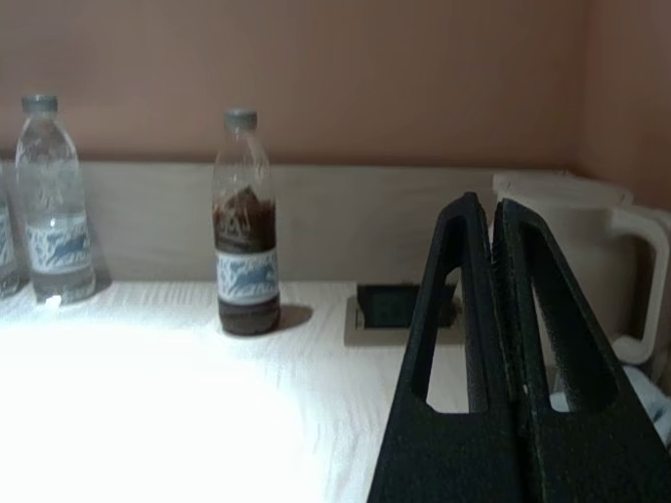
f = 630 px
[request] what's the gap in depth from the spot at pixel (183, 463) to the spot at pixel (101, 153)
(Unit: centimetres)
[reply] approximately 31.4cm
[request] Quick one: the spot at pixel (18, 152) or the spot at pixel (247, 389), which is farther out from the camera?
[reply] the spot at pixel (18, 152)
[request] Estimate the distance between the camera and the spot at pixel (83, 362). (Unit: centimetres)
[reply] approximately 64.9cm
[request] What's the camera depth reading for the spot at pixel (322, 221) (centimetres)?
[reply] approximately 79.9cm
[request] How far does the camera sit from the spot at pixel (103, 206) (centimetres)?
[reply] approximately 81.0cm
